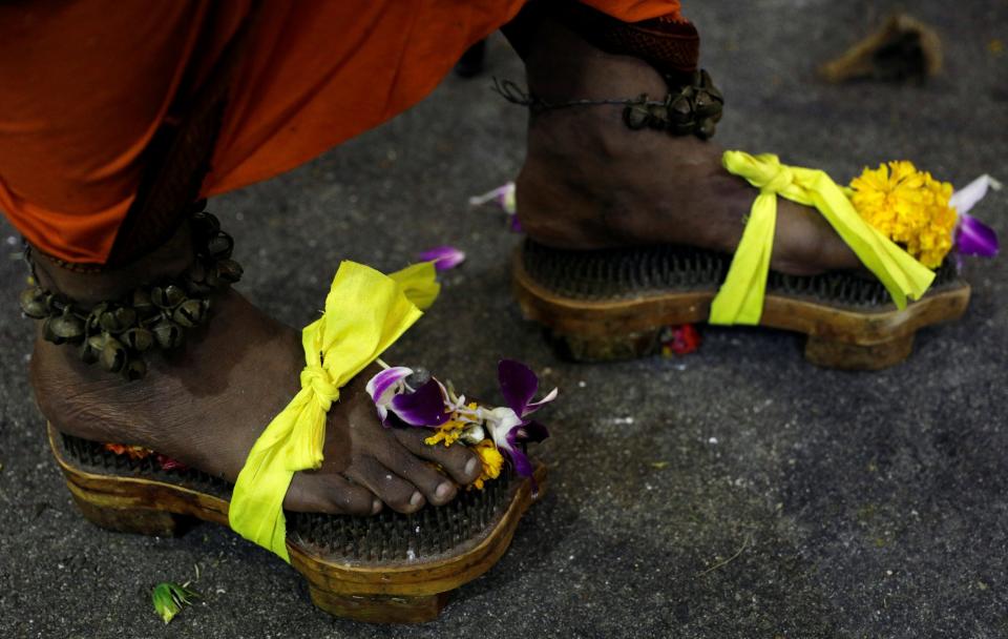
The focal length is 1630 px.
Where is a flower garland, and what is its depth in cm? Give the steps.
Position in the image: (465, 416)
Endpoints: (366, 389), (547, 433)
Apparent size = sqrt((547 - 366)^2 + (433 - 389)^2) = 186 px
True size ≈ 9.8 cm
Distance = focal length * true size / apparent size = 1630 * 9.8 / 186 = 85.9 cm
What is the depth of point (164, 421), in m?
0.86
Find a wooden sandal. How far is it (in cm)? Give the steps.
Position in the image: (317, 545)
Endpoints: (69, 487), (494, 562)
Apparent size = sqrt((494 - 69)^2 + (562 - 487)^2) = 432 px
True size ≈ 22.7 cm
Distance = focal length * true size / apparent size = 1630 * 22.7 / 432 = 85.7 cm
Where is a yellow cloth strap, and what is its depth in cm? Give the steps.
Position in the image: (322, 377)
Endpoints: (240, 533), (417, 264)
Apparent size = sqrt((417 - 240)^2 + (533 - 264)^2) = 322 px
True size ≈ 17.0 cm
Distance = focal length * true size / apparent size = 1630 * 17.0 / 322 = 86.1 cm
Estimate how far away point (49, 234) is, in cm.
77.9
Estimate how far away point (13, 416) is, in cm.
99.3
